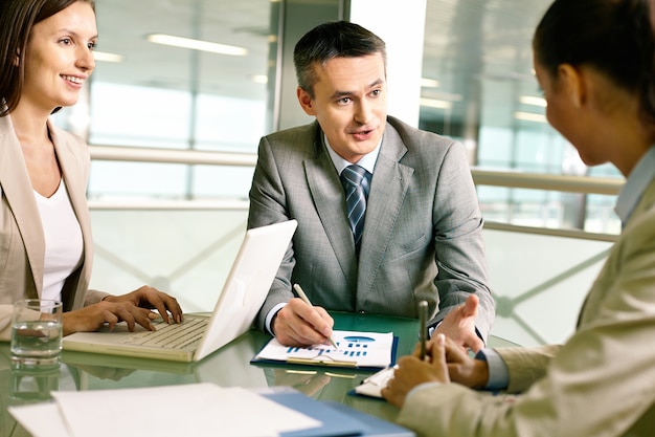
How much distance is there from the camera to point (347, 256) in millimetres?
2160

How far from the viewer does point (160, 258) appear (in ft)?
15.1

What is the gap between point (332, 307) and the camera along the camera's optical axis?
2.18 m

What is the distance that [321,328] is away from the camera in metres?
1.57

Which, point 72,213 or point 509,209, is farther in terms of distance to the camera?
point 509,209

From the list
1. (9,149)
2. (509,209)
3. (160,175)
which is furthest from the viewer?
(509,209)

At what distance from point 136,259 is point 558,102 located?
368 centimetres

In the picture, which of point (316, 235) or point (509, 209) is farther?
point (509, 209)

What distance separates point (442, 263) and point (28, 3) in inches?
52.4

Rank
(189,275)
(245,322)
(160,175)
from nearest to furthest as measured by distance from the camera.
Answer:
1. (245,322)
2. (189,275)
3. (160,175)

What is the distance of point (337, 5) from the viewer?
4117 millimetres

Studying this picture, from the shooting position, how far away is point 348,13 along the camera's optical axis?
400 centimetres

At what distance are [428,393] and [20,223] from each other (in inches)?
52.3

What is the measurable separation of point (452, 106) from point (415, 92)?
15327 millimetres

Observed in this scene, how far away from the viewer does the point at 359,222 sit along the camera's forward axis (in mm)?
2188

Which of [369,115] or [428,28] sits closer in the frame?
[369,115]

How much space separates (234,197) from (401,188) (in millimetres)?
3788

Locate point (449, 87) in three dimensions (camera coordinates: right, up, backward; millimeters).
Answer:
(3105, 3331, -19281)

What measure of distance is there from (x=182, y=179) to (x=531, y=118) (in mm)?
12431

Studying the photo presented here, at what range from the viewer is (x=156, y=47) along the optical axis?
7410mm

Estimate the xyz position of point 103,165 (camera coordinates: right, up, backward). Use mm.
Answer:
(-1748, 416, -5895)

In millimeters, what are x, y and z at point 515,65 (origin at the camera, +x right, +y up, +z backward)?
(4703, 3825, -18953)

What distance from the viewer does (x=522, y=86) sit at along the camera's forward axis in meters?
18.2
